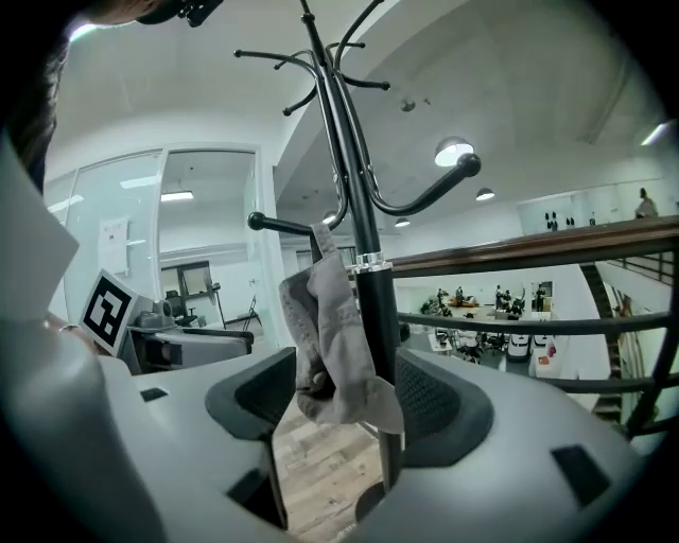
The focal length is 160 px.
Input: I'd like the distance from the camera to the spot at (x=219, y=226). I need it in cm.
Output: 320
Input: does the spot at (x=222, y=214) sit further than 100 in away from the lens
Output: Yes.
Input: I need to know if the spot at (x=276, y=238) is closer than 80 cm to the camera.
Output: No.
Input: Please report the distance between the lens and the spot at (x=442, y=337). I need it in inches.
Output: 168
